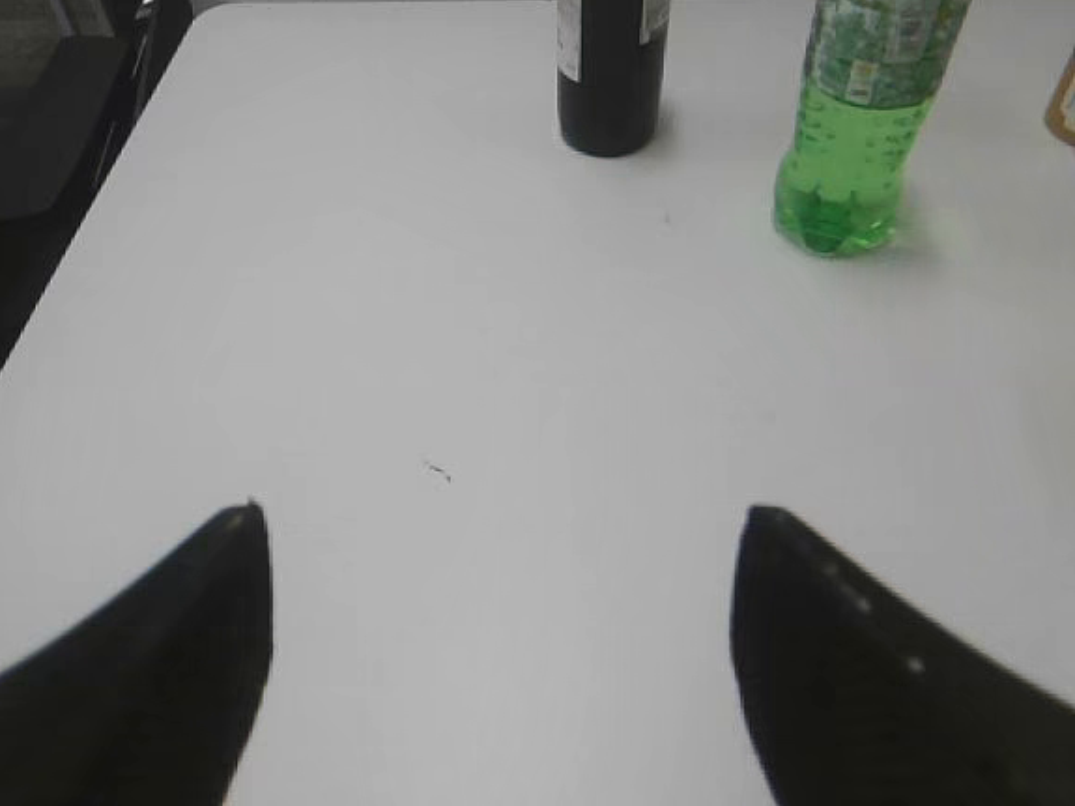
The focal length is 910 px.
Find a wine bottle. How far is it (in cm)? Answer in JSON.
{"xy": [612, 21], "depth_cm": 46.4}
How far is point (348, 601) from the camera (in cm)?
34.5
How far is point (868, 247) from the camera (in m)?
0.46
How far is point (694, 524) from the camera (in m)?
0.37
